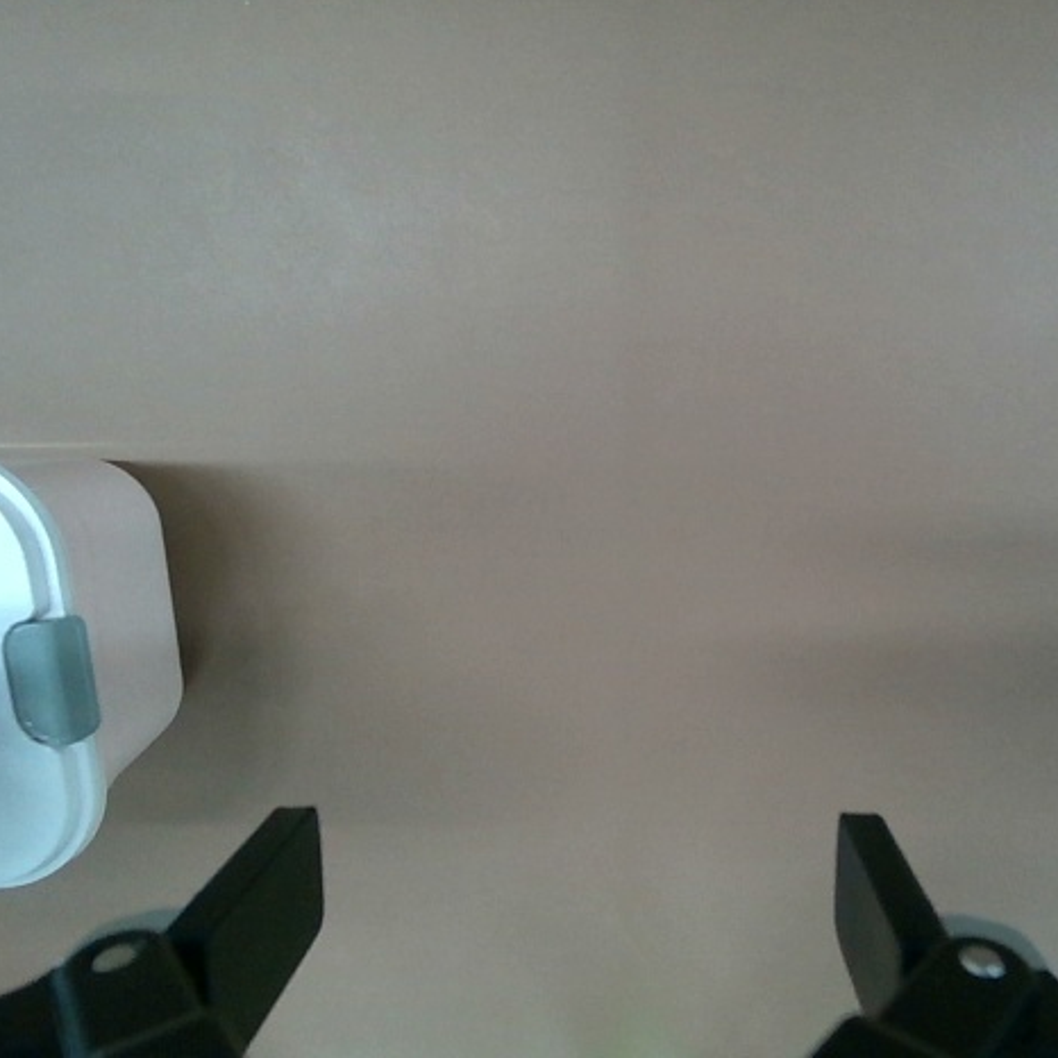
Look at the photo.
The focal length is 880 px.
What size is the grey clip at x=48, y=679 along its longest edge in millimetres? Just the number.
68
